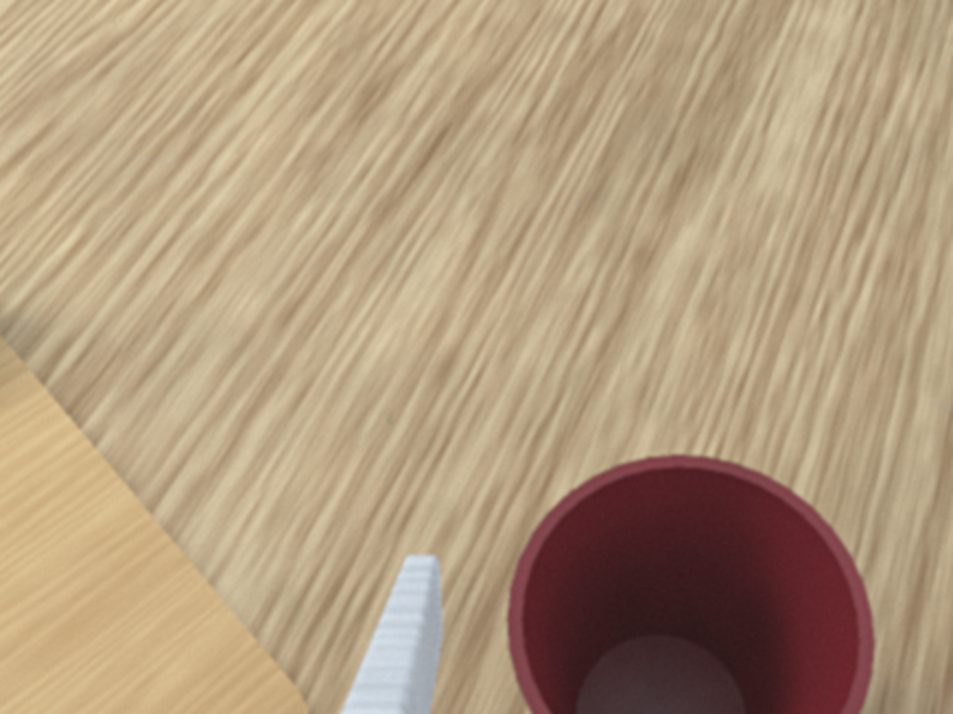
Give me the depth of the cup seen at (689, 636). (in cm)
28 cm

What forward advance puts the fingertips level with point (707, 643)? (in cm)
8 cm

Is point (818, 234) on the left or right of the gripper as seen in the photo?
right

Is point (801, 223) further left than the gripper is? Answer yes or no.
no

